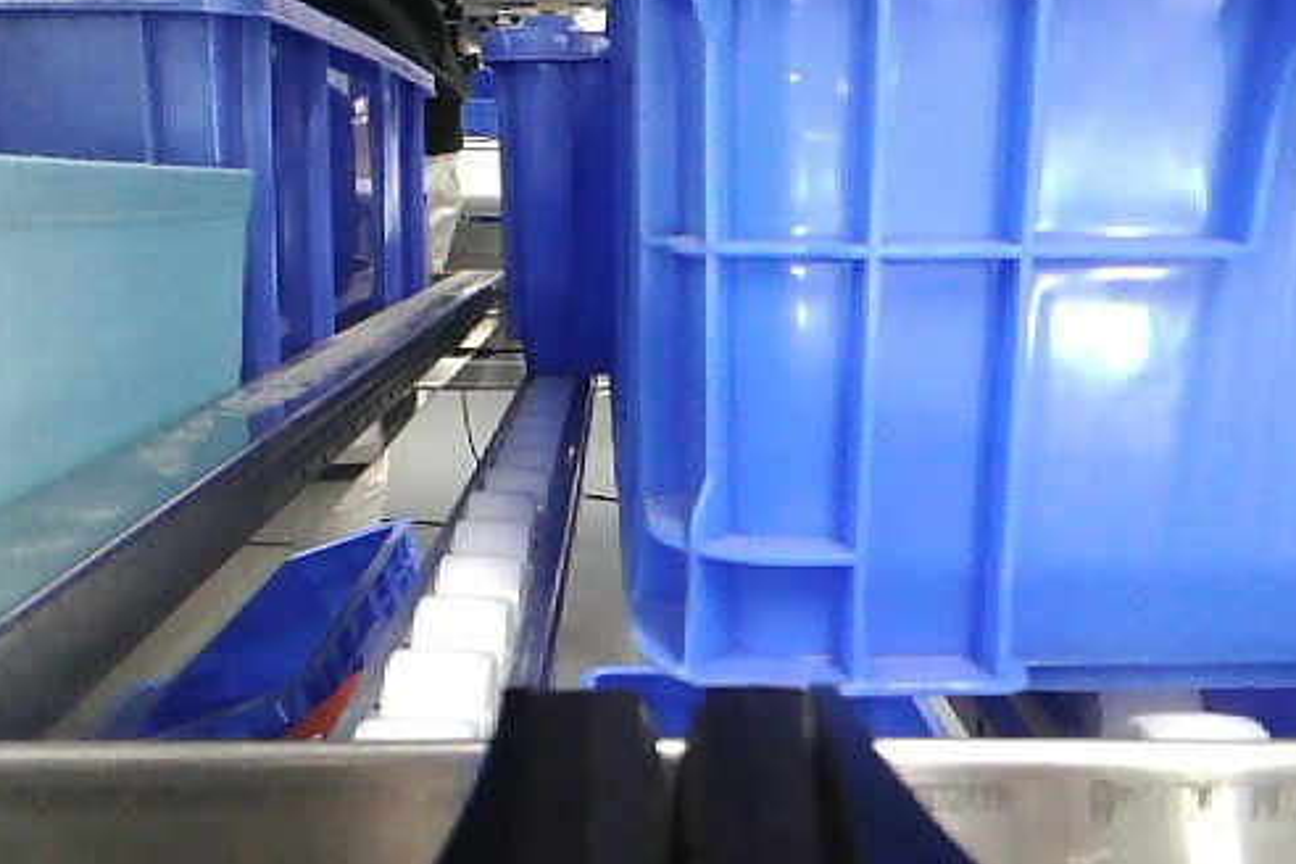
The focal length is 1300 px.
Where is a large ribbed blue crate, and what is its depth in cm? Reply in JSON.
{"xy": [1065, 351], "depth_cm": 23.6}
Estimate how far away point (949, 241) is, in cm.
23.0
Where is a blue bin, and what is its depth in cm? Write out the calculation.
Pixel: (549, 67)
Opposite edges: (543, 16), (575, 373)
Span in pixels = √((575 - 543)² + (373 - 16)²) = 358 px
True span ≈ 17.4 cm
Distance = focal length × true span / span in pixels = 1300 × 17.4 / 358 = 63.2 cm
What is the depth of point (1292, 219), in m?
0.23
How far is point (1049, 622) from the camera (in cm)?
25.2
